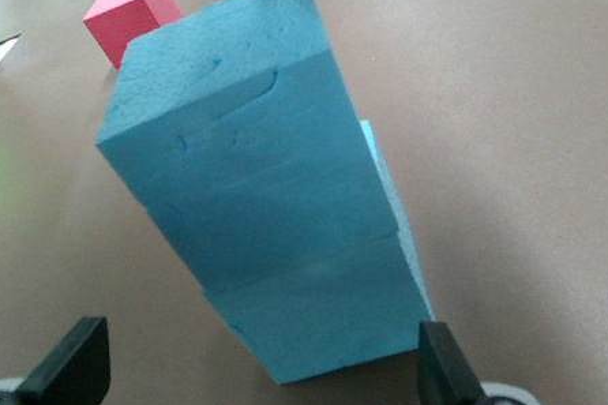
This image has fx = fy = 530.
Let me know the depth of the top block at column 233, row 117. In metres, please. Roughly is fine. 0.12 metres.
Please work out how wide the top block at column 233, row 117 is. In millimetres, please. 58 millimetres or so.
